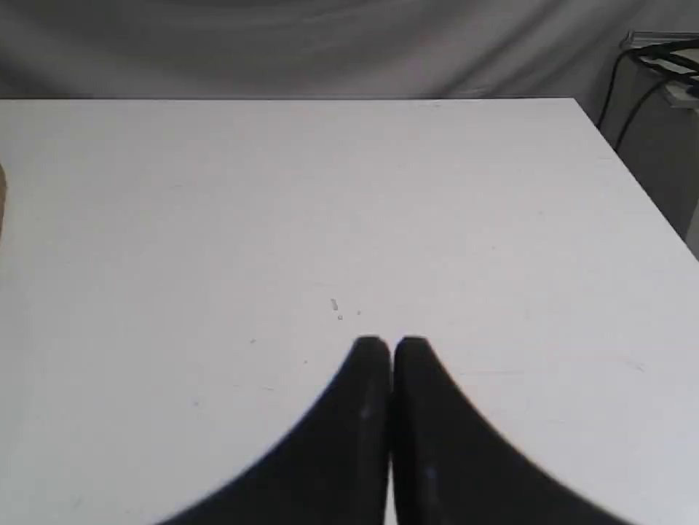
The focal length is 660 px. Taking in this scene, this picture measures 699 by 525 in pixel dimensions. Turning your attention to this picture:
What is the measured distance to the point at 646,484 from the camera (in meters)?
0.320

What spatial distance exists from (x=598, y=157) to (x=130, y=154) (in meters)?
0.418

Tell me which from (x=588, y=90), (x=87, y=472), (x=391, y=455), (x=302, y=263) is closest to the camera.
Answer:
(x=391, y=455)

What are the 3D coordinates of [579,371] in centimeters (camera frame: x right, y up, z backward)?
(13.2, -6.3, -37.8)

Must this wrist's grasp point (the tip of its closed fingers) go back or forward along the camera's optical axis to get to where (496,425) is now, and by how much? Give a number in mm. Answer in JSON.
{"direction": "forward", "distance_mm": 226}

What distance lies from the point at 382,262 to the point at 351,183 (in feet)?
0.369

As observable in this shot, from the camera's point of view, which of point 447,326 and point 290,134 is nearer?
point 447,326

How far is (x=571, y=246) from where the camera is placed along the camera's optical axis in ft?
1.573

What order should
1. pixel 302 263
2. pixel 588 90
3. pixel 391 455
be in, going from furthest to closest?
pixel 588 90 → pixel 302 263 → pixel 391 455

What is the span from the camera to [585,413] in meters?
0.355

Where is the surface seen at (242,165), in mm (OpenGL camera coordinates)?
(-92, 84, -575)

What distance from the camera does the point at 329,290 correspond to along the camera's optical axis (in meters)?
0.437

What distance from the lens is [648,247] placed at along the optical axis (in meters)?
0.478

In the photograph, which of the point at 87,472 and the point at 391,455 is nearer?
the point at 391,455

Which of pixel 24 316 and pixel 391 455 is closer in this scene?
pixel 391 455

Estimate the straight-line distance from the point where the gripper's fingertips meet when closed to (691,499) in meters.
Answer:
0.261

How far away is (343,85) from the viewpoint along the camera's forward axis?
1279 millimetres

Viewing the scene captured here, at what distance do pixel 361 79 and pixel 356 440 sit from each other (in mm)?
1257

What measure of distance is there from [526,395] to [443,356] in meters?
0.052

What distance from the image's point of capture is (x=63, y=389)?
0.371 meters

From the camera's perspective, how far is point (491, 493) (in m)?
0.068

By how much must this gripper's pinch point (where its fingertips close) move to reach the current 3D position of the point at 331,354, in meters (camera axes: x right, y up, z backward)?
(-0.018, -0.030, -0.269)

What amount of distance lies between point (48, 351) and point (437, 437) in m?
0.362

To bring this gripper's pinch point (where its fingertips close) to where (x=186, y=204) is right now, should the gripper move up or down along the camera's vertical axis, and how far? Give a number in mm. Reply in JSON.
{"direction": "up", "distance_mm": 68}

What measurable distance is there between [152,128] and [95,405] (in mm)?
338

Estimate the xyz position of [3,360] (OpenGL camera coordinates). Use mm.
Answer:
(-192, -54, -389)

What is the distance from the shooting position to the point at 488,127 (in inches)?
25.25
